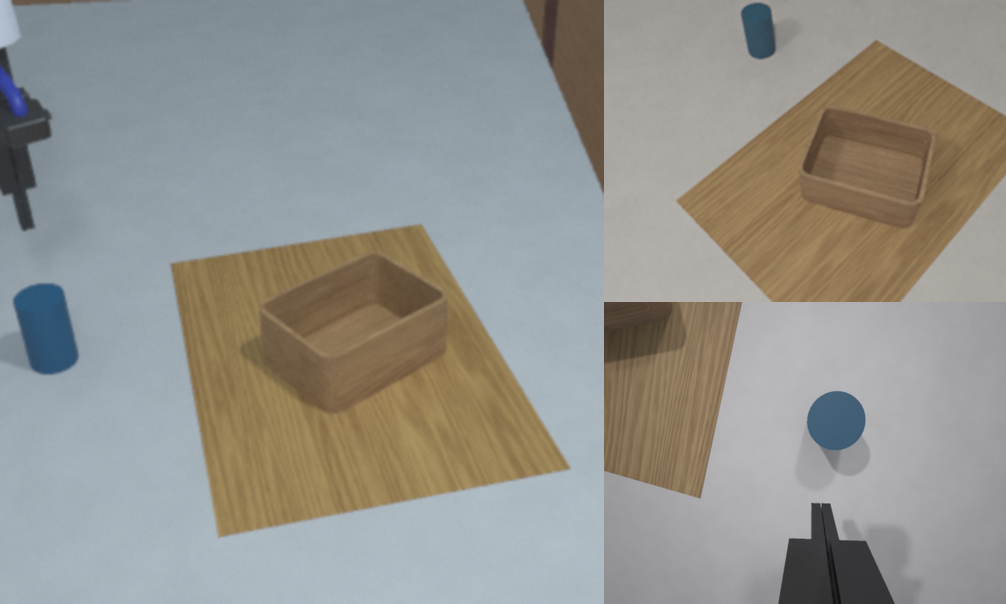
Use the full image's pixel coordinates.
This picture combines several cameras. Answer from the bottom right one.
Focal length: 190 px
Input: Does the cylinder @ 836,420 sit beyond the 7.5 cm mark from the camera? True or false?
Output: true
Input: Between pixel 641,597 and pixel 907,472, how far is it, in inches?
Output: 18.0
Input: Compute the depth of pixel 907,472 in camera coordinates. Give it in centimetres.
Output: 26.6
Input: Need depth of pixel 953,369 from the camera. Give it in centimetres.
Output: 24.0
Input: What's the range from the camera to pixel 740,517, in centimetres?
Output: 28.3
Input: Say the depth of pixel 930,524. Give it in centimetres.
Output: 27.9
